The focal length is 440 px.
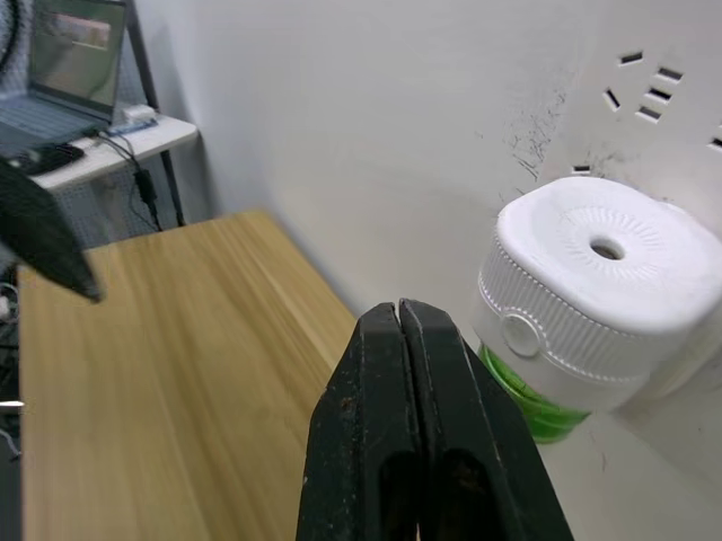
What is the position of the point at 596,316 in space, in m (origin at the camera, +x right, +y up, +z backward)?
(0.054, -0.011, -0.100)

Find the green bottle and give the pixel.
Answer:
(525, 399)

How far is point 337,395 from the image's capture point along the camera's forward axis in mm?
68

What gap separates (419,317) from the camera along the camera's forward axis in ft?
0.267

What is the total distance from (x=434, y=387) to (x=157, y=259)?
20.66 inches

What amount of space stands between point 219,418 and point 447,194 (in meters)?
0.248

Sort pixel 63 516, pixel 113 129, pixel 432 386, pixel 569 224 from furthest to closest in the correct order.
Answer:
pixel 113 129
pixel 63 516
pixel 569 224
pixel 432 386

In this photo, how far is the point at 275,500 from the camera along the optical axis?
30.0cm

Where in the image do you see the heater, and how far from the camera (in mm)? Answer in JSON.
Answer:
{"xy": [592, 293], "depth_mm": 102}

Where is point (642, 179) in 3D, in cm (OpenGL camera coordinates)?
(9.2, 2.9, -14.3)

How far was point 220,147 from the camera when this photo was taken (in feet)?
2.593

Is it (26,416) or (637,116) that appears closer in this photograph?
(637,116)

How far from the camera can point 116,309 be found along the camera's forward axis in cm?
45.0

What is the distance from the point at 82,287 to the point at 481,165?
0.673 feet

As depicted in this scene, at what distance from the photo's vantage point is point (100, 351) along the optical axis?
1.325 feet

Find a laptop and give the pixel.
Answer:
(73, 58)

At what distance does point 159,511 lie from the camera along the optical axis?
0.961 feet

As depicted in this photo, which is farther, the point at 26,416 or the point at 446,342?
the point at 26,416

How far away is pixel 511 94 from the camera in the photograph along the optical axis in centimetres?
21.8

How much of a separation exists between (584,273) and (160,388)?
36.3 centimetres
